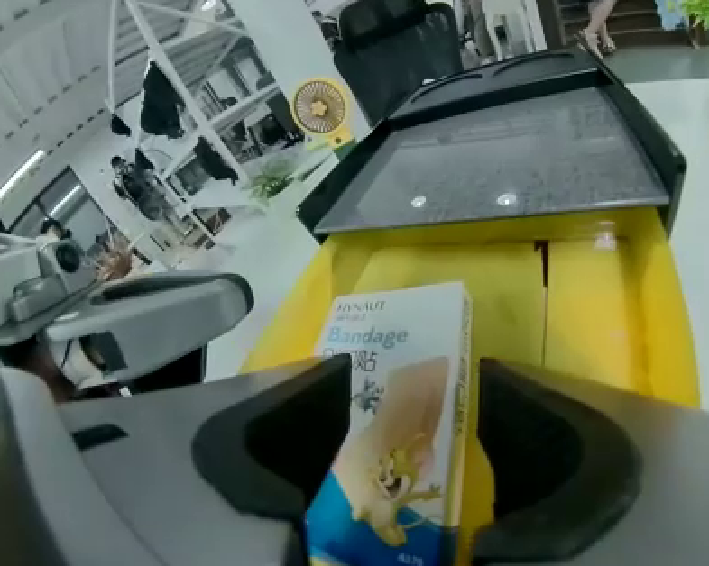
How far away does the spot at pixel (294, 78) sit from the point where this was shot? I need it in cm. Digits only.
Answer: 113.4
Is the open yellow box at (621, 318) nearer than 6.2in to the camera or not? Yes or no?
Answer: yes
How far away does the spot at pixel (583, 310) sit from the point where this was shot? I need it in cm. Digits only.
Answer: 10.7
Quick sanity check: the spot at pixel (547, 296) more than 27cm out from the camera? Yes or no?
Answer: no
